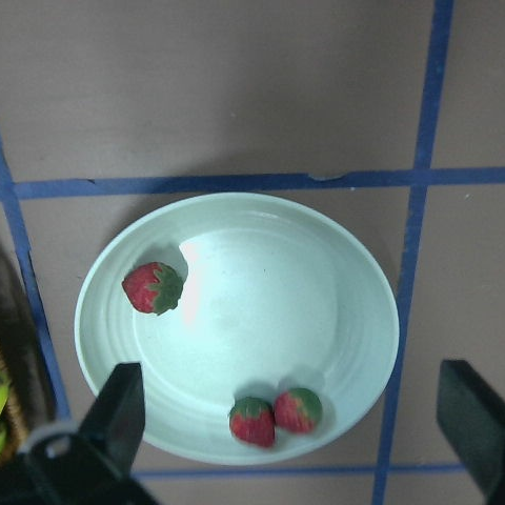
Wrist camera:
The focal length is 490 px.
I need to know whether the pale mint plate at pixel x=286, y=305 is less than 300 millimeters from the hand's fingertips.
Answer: yep
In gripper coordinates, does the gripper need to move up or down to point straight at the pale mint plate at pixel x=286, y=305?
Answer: down
